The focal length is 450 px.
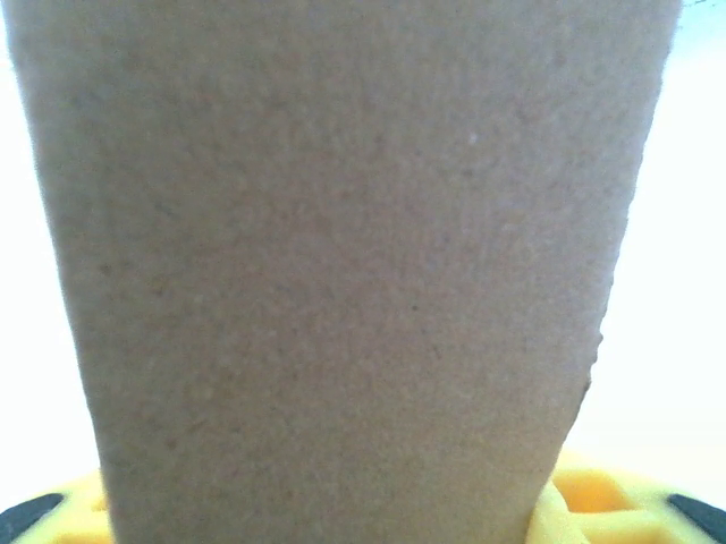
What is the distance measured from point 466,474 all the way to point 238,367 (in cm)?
3.6

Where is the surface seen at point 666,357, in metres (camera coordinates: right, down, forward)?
(0.168, 0.045, 0.245)

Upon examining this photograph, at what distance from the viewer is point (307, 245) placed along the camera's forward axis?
4.9cm

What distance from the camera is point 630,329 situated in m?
0.263

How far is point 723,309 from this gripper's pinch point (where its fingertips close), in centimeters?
21.0

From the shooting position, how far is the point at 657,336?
0.246 metres

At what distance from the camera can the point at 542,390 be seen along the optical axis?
0.063m

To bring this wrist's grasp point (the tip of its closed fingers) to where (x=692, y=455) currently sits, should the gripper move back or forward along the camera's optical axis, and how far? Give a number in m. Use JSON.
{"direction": "forward", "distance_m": 0.156}

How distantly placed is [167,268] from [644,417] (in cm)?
31.4

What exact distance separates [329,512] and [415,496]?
1.2 cm

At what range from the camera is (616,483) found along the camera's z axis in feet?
0.216

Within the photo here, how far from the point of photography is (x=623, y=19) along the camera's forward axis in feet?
0.160

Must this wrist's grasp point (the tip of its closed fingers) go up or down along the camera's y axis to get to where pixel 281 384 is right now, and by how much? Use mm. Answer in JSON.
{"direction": "up", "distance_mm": 23}

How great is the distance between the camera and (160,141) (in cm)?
4.3

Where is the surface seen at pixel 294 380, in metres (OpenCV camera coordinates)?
(-0.008, 0.013, 0.054)

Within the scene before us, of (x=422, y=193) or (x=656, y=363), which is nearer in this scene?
(x=422, y=193)

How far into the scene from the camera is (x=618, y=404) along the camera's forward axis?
29.4cm

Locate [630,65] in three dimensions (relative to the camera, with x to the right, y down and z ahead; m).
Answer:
(0.031, -0.024, 0.051)

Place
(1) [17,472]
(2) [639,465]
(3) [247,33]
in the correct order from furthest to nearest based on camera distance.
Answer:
(1) [17,472] > (2) [639,465] > (3) [247,33]

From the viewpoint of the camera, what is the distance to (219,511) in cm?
5.5

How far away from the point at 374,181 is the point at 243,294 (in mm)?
19

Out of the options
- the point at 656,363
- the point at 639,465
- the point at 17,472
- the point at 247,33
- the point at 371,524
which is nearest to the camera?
the point at 247,33

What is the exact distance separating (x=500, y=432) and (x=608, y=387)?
281 mm

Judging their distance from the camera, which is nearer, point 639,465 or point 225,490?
point 225,490

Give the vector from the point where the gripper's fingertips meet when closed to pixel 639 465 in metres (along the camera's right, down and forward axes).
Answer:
(0.185, 0.091, 0.203)

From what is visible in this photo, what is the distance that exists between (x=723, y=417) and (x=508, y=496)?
0.229 m

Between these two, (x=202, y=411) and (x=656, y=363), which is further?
(x=656, y=363)
